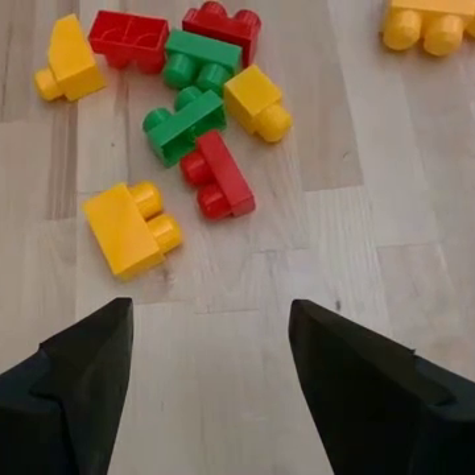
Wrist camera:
If you're looking at the red block at (207, 165) in the image and want to look at the yellow block at (73, 78) next, which way do you shift your gaze, right or left?
(a) right
(b) left

b

Which side of the red block at (207, 165) is the inner side, facing the yellow block at (73, 78), in the image, left or right?
(a) left
(b) right

a

